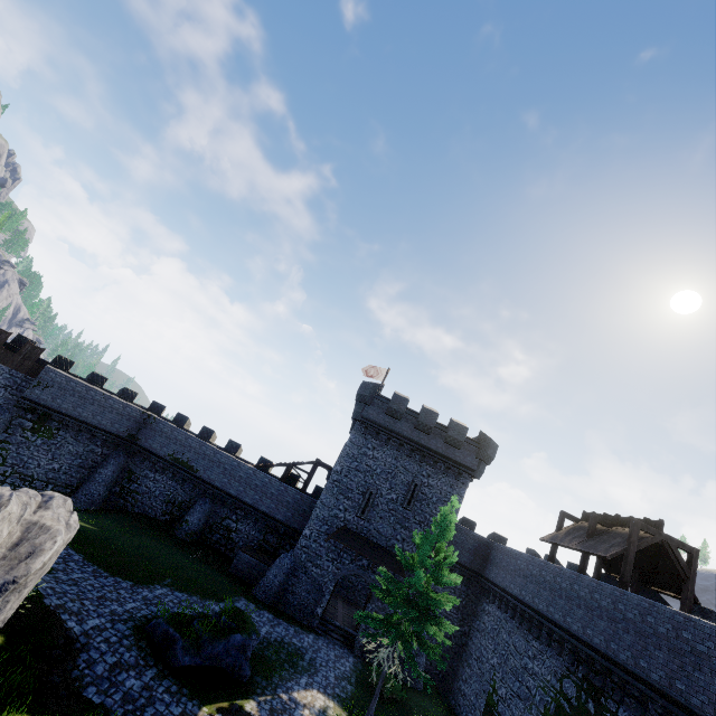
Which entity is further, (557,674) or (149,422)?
(149,422)

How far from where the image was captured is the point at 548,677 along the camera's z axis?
17469 millimetres

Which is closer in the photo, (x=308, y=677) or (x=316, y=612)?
(x=308, y=677)

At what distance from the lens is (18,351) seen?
25797 millimetres

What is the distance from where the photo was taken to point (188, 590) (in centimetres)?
1983

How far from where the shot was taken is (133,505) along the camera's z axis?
2930cm

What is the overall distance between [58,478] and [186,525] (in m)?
10.6

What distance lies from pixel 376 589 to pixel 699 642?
1247 cm

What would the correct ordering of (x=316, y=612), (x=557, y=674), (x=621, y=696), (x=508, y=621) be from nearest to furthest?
(x=621, y=696)
(x=557, y=674)
(x=508, y=621)
(x=316, y=612)

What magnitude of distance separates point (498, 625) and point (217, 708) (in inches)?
722

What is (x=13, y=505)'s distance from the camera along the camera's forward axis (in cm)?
555

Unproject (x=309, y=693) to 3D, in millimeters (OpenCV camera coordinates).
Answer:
(-2226, 15326, 16375)

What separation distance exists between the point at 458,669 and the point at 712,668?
19622 millimetres

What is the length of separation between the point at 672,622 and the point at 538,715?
9.16 metres

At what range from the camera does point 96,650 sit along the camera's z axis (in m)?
12.1

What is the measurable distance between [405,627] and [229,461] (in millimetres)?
18983

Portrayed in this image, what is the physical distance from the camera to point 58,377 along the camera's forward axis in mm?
27078

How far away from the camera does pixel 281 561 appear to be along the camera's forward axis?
82.5ft

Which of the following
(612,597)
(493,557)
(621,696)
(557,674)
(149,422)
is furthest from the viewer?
(149,422)

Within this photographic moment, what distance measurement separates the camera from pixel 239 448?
34.8 m

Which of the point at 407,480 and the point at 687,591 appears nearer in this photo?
the point at 687,591

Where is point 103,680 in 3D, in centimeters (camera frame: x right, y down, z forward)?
(-806, 1022, 1134)

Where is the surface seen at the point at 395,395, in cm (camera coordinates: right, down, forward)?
(300, 300, 2864)
